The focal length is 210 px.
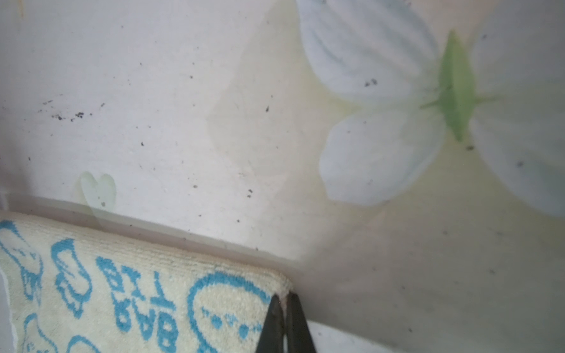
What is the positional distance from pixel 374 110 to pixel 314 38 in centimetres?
3.4

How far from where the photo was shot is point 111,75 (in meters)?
0.122

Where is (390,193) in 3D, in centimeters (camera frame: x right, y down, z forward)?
(4.0, 0.6, 7.7)

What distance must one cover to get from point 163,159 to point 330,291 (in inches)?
4.04

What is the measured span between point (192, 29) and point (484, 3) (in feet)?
0.355

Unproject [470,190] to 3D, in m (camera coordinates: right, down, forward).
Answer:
(0.062, 0.004, 0.069)

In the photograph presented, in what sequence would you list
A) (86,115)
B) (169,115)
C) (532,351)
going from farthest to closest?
(86,115), (169,115), (532,351)

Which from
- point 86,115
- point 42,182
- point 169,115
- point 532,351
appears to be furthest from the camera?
point 42,182

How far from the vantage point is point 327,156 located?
84 millimetres

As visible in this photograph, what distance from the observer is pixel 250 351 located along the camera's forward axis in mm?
100

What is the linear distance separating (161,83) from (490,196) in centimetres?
14.3

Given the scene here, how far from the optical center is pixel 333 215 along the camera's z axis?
8.6 cm

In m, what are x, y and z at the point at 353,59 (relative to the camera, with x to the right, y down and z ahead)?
(0.026, -0.039, 0.078)

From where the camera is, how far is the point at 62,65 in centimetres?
13.5

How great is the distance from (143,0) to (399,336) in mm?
182

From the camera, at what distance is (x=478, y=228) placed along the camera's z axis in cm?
6.9

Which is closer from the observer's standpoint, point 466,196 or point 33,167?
point 466,196

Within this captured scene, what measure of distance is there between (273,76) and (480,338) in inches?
4.62

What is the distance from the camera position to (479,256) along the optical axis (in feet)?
0.229

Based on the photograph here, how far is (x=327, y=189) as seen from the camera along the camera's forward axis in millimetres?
85

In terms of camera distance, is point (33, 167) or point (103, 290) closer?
point (103, 290)

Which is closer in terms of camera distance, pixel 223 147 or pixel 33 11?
pixel 223 147

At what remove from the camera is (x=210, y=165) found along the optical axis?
0.341ft
